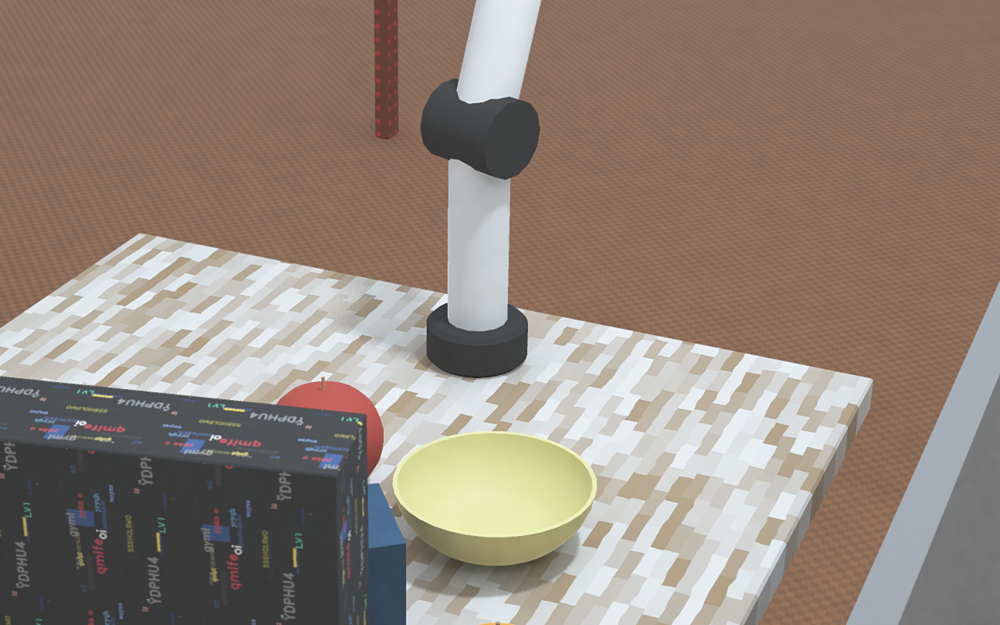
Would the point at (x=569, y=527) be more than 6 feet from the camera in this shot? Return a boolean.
false
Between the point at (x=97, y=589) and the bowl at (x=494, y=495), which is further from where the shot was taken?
the bowl at (x=494, y=495)
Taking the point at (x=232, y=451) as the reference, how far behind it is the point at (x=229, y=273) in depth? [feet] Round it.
approximately 3 feet
